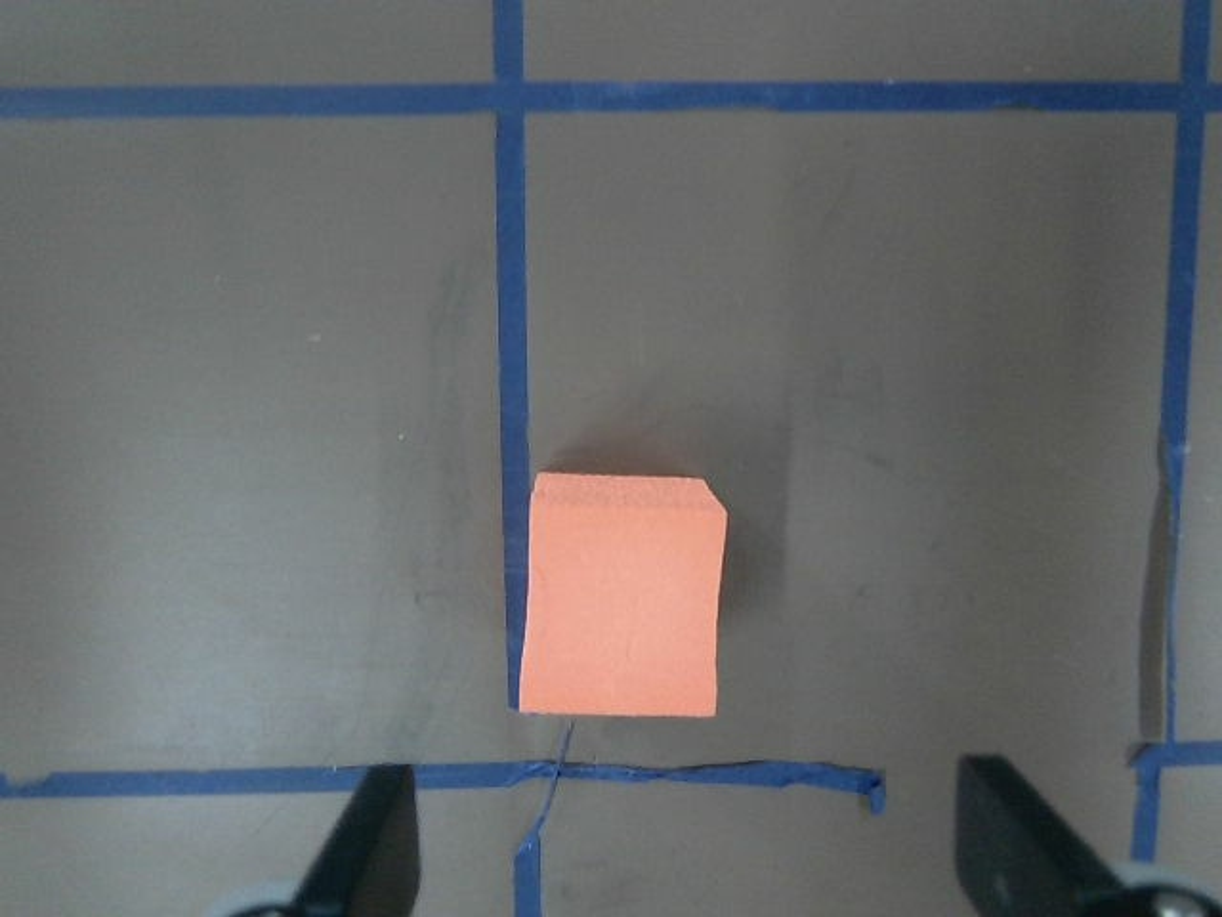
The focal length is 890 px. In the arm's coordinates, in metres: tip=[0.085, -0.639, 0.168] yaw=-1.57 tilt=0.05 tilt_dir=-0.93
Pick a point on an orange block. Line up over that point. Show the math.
Orange block: pixel (625, 549)
Where the gripper would land: (644, 633)
Gap right in the picture ≈ -0.005 m
Gap up in the picture ≈ 0.026 m
Picture right, in the arm's axes = (cos(yaw), sin(yaw)) = (cos(-1.57), sin(-1.57)) = (0.001, -1.000)
Picture up, in the arm's axes = (-sin(yaw), cos(yaw)) = (1.000, 0.001)
Move = gap right * picture right + gap up * picture up = -0.005 * (0.001, -1.000) + 0.026 * (1.000, 0.001) = (0.026, 0.005) m
Target = tip + move = (0.085, -0.639) + (0.026, 0.005) = (0.111, -0.634) m
Distance to move = sqrt(0.026^2 + 0.005^2) = 0.026 m
Lined up already (within 0.02 m)? 0.026 >= 0.02, so no
